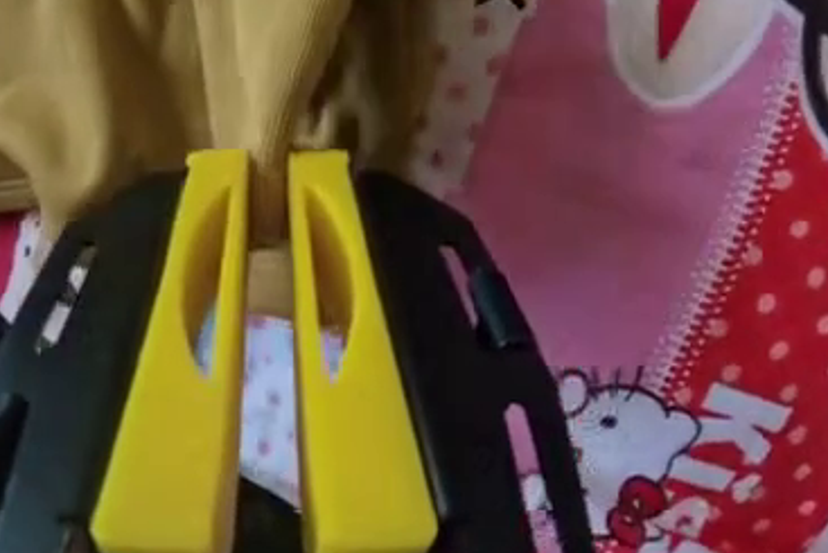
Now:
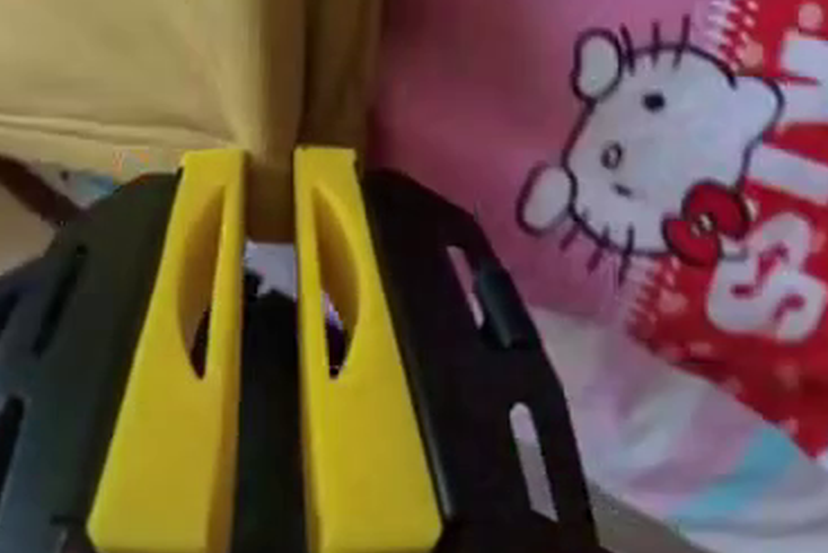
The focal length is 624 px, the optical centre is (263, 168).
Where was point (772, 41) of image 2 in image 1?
[700, 388]
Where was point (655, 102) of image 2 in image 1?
[609, 422]
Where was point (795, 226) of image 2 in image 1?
[698, 504]
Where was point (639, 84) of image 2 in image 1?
[599, 409]
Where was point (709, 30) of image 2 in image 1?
[656, 377]
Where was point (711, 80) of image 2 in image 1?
[652, 411]
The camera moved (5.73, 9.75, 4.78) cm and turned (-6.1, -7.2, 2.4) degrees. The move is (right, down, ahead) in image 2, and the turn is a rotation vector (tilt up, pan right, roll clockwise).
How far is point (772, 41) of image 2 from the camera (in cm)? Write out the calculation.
Match in image 1: (700, 388)
Lens distortion: too large to triangulate
Depth by eye ≈ 14.6 cm
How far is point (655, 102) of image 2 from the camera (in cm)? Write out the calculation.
Match in image 1: (609, 422)
Lens distortion: too large to triangulate
Depth by eye ≈ 17.2 cm
